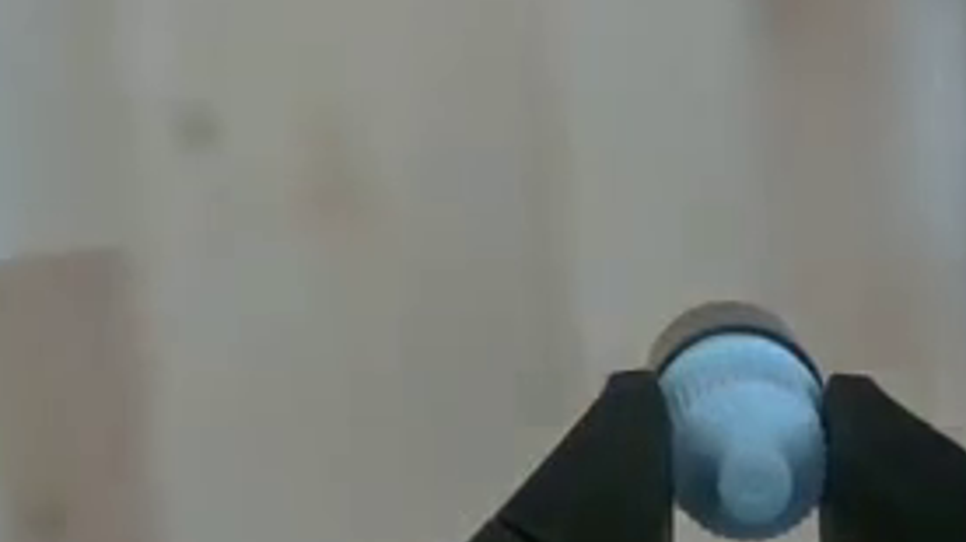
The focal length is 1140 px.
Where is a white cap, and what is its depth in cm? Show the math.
Pixel: (740, 386)
Edge pixels: (733, 335), (757, 536)
Apparent span = sqrt((757 - 733)^2 + (536 - 335)^2) = 202 px
True span: about 2.0 cm
Depth = focal length * true span / apparent span = 1140 * 2.0 / 202 = 11.3 cm
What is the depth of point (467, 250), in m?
0.248
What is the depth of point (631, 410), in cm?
9.6
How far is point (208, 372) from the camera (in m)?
0.251
